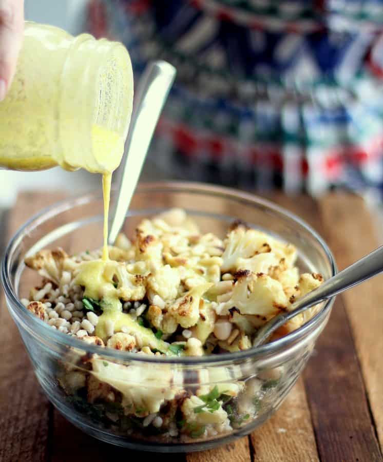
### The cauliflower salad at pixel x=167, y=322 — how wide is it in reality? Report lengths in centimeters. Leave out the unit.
16.5

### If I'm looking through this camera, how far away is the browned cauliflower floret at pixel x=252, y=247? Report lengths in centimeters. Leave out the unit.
67.2

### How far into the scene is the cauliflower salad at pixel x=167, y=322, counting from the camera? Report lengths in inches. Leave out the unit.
24.4

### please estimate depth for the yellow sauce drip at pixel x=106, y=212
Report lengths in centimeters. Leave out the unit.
65.7

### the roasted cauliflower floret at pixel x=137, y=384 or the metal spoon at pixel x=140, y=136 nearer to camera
roasted cauliflower floret

